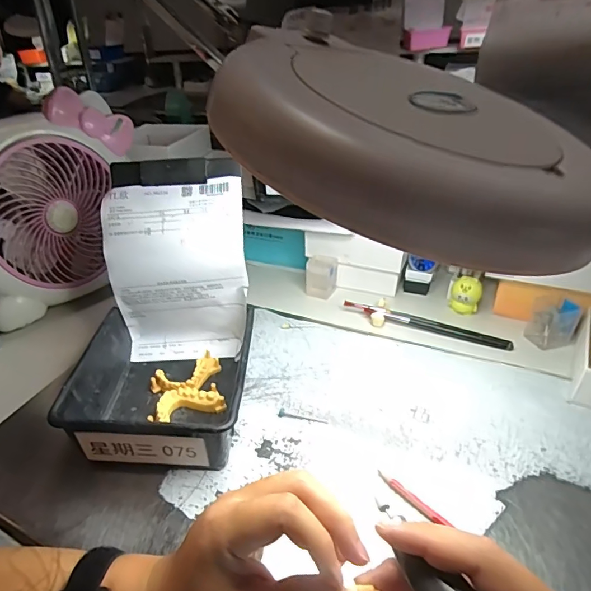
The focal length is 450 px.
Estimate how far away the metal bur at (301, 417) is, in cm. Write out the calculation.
Edges: (278, 410), (327, 424)
Real span: about 4.9 cm
Span in the image = sqrt((327 - 278)^2 + (424 - 410)^2) = 51 px
Distance from the camera = focal length * real span / span in the image = 450 * 4.9 / 51 = 43.2 cm
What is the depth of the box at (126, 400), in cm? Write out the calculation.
Edges: (54, 400), (241, 400)
Real span: about 18.6 cm
Span in the image = 241 - 54 = 187 px
Distance from the camera = focal length * real span / span in the image = 450 * 18.6 / 187 = 44.8 cm
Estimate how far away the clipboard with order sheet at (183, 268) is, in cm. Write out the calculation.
Edges: (173, 185), (173, 361)
Real span: about 19.5 cm
Span in the image = 361 - 185 = 176 px
Distance from the camera = focal length * real span / span in the image = 450 * 19.5 / 176 = 49.9 cm
